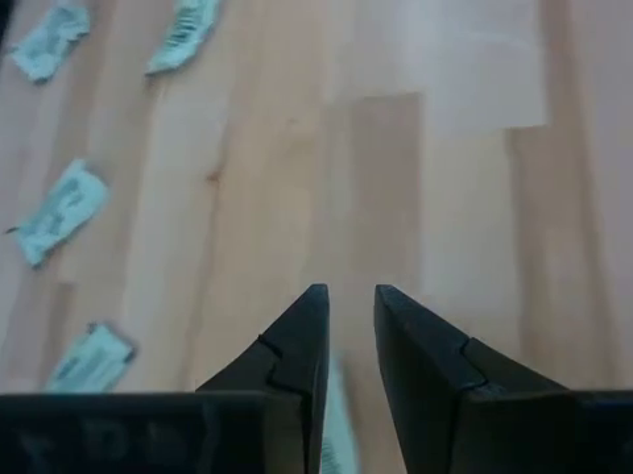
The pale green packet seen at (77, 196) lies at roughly 8 in from the camera.
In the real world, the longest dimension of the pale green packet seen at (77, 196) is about 2 in.
